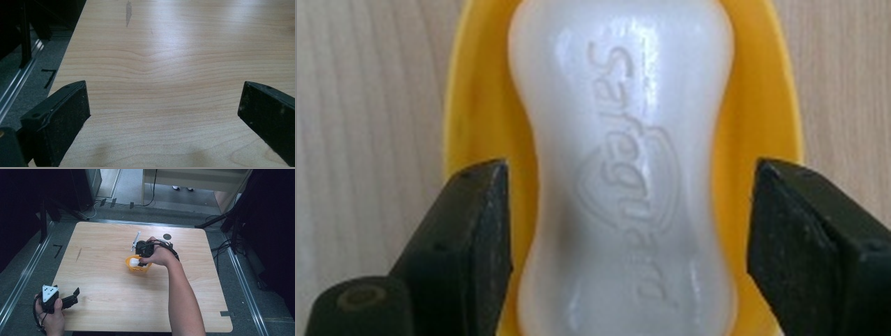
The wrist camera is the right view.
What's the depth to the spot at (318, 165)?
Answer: approx. 164 mm
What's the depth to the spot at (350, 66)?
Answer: approx. 164 mm
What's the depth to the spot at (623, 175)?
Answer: approx. 107 mm
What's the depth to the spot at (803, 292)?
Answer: approx. 82 mm
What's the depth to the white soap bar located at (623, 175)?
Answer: approx. 107 mm
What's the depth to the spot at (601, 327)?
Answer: approx. 105 mm
